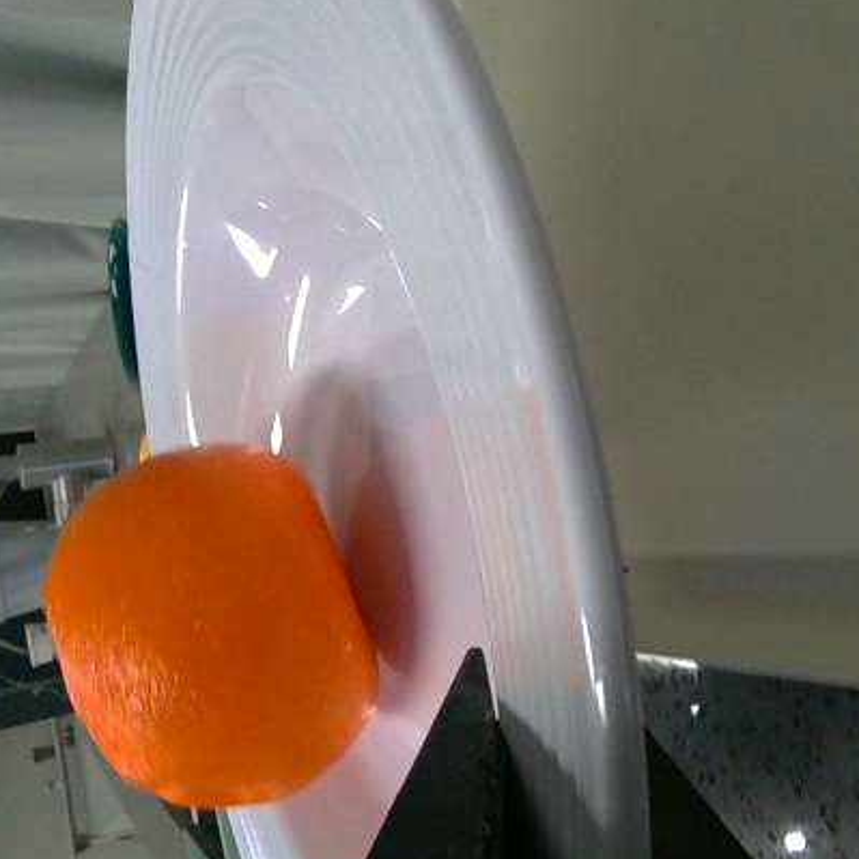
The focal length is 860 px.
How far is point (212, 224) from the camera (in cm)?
18.6
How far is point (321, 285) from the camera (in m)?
0.171
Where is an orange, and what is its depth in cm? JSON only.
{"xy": [218, 657], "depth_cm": 14.5}
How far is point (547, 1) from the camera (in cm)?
19.7
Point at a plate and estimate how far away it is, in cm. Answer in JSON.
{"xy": [347, 291], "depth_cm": 16.3}
